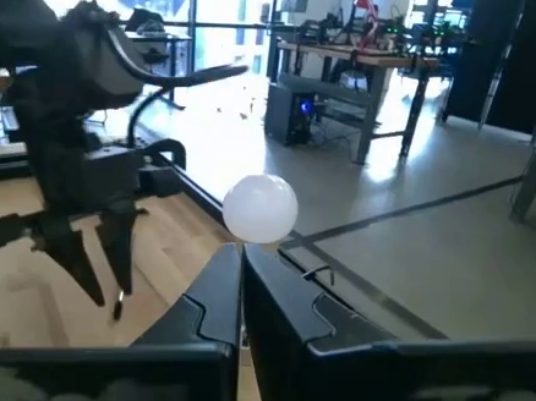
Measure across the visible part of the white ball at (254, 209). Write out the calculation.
Actual size: about 5.6 cm
Endpoints: (223, 209), (296, 209)
Size in pixels = 296 - 223 = 73 px
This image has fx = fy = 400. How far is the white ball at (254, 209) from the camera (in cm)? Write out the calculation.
Distance from the camera = focal length * actual size / size in pixels = 400 * 5.6 / 73 = 30.7 cm
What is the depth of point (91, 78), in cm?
27.3
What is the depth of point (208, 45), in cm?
472.3
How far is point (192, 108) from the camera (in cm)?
443.3
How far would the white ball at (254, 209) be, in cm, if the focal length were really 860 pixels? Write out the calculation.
Distance from the camera = focal length * actual size / size in pixels = 860 * 5.6 / 73 = 66.0 cm
